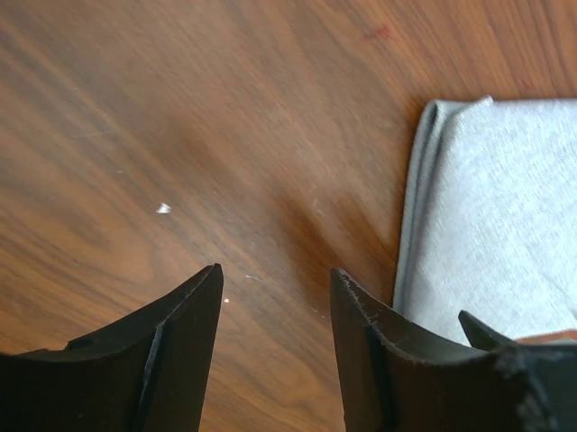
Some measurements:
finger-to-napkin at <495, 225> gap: 24.9 centimeters
